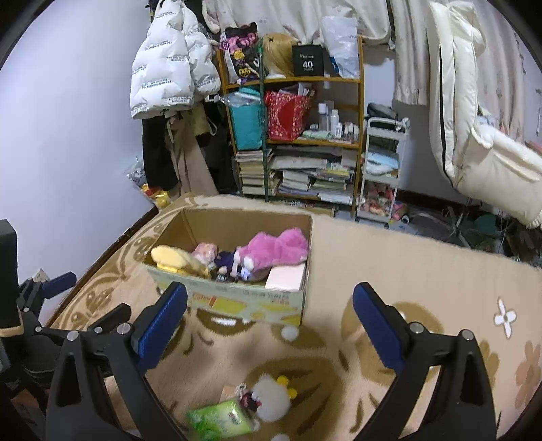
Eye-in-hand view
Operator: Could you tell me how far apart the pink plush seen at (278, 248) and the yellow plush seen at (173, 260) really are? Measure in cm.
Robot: 15.3 cm.
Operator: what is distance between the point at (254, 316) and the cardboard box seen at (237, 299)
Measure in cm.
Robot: 5.5 cm.
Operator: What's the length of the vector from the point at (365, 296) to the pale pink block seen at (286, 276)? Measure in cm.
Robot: 21.6 cm.
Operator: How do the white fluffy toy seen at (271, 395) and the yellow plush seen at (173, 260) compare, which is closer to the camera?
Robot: The white fluffy toy.
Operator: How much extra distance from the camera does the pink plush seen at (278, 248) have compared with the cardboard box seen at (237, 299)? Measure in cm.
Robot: 4.1 cm.
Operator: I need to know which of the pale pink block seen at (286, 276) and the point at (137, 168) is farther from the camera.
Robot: The point at (137, 168).
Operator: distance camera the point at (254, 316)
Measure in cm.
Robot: 29.6 cm.
